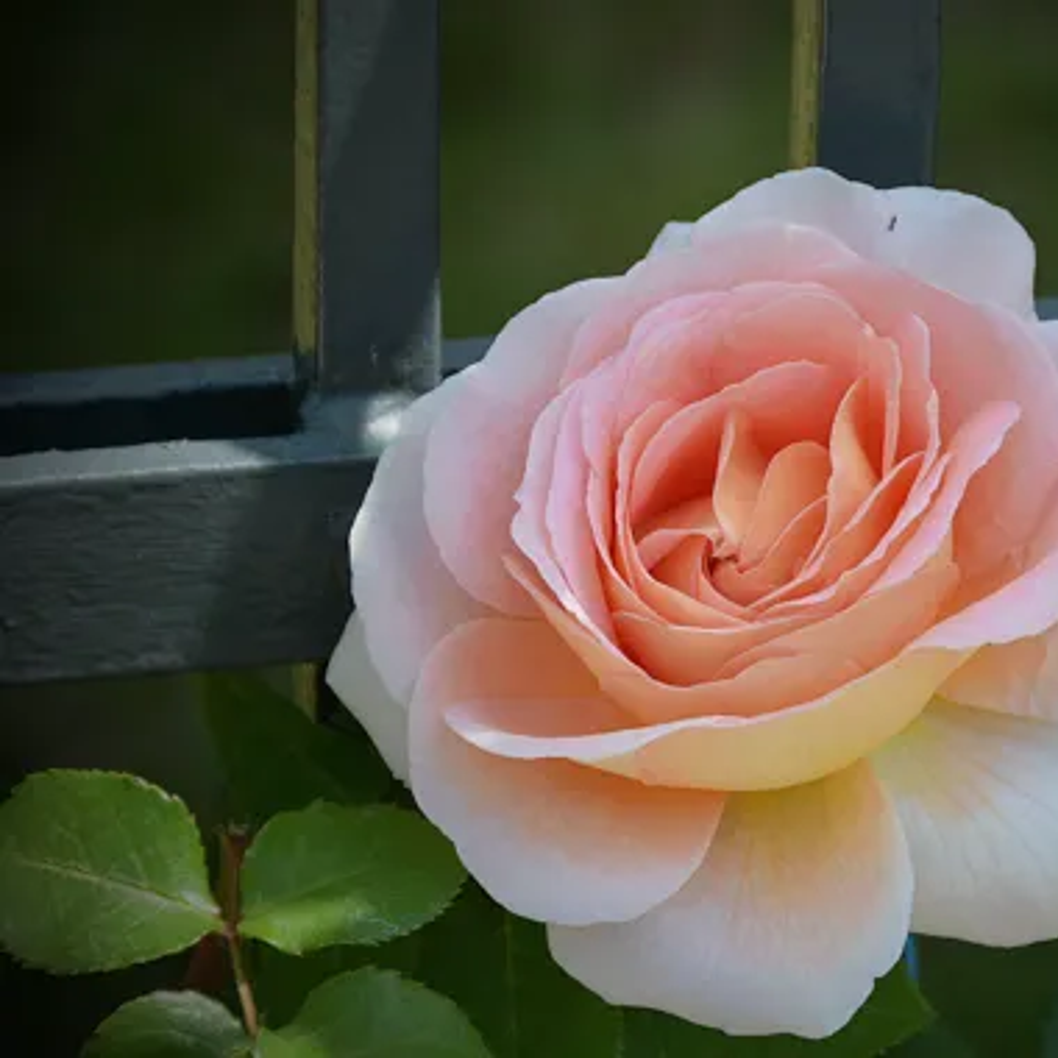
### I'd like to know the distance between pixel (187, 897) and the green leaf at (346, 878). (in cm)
Around 1.9 cm.

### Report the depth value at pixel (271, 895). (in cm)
Around 46.1 cm.

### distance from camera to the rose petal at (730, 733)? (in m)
0.423 m.

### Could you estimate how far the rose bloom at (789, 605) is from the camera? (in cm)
Depth: 43.0 cm.

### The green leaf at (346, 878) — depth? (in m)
Approximately 0.463 m.

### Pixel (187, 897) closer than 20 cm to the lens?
No.

